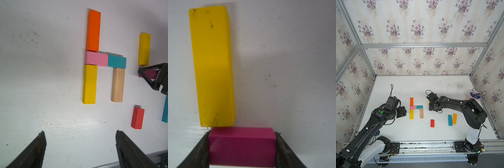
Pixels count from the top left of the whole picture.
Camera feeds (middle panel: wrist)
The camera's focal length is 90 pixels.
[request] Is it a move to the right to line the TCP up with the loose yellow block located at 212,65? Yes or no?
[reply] no
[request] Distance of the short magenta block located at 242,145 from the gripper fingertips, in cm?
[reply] approximately 1.7 cm
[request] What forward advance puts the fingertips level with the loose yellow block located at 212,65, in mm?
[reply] approximately 12 mm
